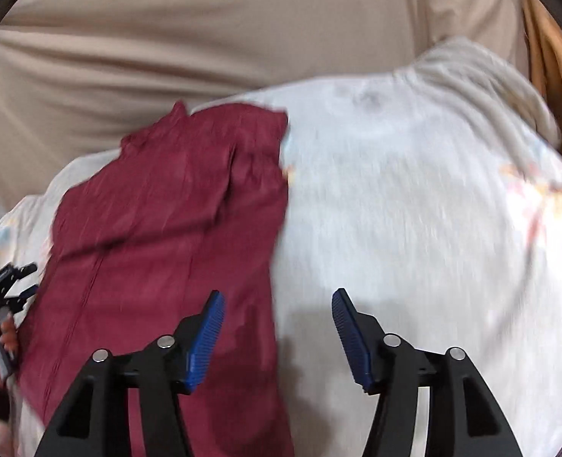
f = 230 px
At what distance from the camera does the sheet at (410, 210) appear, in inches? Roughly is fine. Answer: 10
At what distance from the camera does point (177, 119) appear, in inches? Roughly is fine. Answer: 15
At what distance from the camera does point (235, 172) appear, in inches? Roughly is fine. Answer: 12
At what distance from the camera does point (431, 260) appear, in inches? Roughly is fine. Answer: 8
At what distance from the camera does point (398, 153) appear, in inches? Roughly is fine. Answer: 11
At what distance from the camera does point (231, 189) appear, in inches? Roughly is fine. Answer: 11
